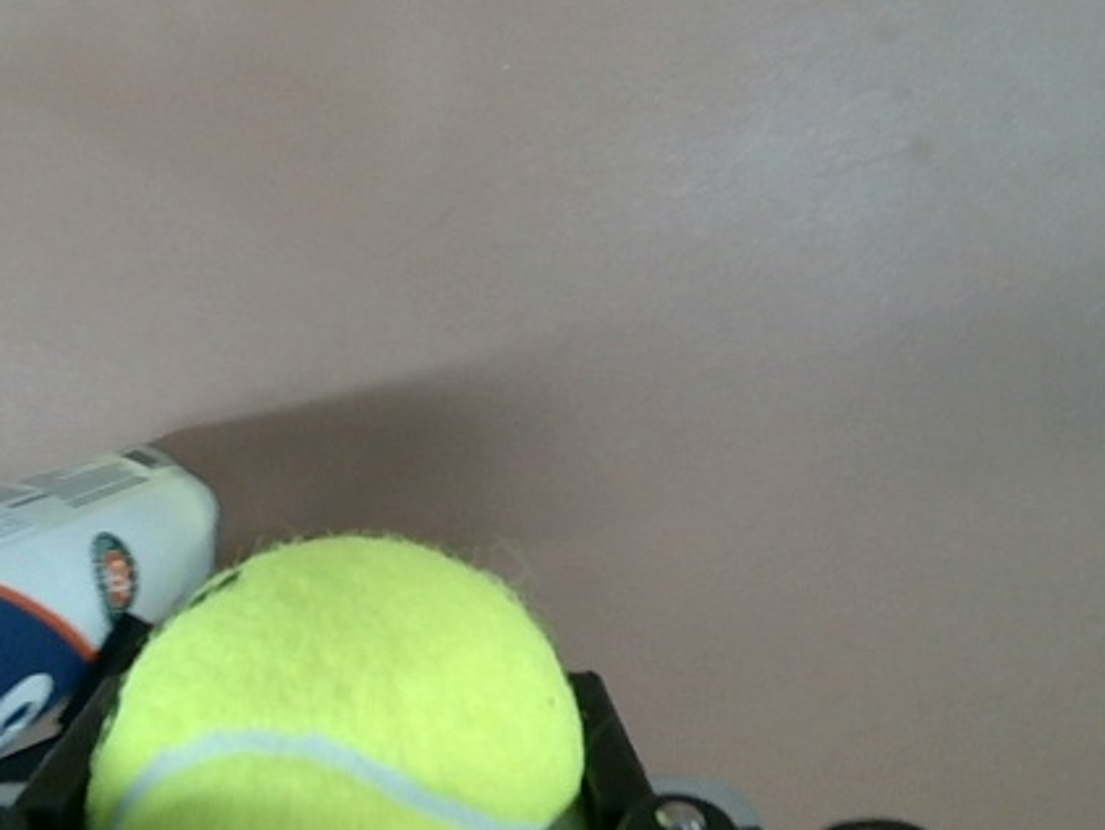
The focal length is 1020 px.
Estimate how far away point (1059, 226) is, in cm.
38.8
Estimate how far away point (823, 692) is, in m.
0.41
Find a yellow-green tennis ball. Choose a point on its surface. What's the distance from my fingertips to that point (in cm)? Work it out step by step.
Where the fingertips would meet: pixel (353, 713), depth ≈ 16.4 cm
Yellow-green tennis ball: pixel (336, 778), depth ≈ 12.2 cm
Ahead = object depth - fingertip depth = 12.2 - 16.4 = -4.2 cm
Right of the fingertips ≈ 0.1 cm
Down from the fingertips ≈ -0.7 cm
Straight-line distance = sqrt(ahead^2 + right^2 + down^2) = sqrt((-4.2)^2 + 0.1^2 + (-0.7)^2) = 4.3 cm
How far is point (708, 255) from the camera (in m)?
0.40
